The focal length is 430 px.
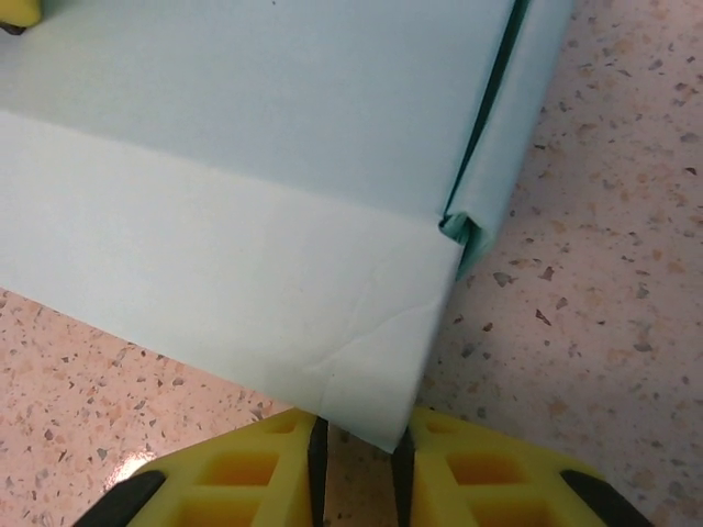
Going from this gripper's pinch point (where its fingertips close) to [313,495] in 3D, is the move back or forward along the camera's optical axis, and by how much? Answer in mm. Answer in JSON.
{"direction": "back", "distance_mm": 19}

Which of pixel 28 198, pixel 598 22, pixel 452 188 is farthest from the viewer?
pixel 598 22

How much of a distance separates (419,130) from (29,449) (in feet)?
0.404

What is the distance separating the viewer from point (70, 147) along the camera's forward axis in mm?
80

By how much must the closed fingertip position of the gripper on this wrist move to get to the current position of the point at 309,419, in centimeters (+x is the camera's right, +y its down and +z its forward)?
(-1.0, -0.6, -1.2)

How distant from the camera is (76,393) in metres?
0.111

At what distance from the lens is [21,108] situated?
0.083 metres

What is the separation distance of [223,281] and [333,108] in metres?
0.035

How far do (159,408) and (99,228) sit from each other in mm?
49

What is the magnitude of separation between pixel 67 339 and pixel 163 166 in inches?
2.73

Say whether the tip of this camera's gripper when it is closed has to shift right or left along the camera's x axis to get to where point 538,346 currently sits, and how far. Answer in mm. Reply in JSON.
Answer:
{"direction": "right", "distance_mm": 39}

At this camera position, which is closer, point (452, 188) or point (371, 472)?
point (452, 188)

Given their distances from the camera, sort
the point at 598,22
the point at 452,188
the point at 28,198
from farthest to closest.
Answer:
the point at 598,22 → the point at 28,198 → the point at 452,188

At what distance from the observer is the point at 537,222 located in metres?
0.100

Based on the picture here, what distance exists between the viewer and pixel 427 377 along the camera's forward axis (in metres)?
0.097

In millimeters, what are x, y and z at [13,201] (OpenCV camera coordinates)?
(-70, -14, 87)

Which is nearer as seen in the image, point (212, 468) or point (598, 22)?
point (212, 468)

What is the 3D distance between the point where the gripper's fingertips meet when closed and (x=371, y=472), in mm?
11

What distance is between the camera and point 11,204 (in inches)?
3.46

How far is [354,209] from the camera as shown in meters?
0.067

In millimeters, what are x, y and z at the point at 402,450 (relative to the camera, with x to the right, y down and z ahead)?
(9, 33, 78)

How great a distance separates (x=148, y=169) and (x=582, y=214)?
93 millimetres

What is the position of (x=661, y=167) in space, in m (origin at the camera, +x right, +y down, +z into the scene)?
(0.071, -0.023, 0.098)

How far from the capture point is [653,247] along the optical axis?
0.095 m

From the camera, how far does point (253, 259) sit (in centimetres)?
7.3

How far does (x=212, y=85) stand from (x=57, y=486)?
0.104 meters

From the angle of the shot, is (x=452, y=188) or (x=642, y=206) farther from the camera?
(x=642, y=206)
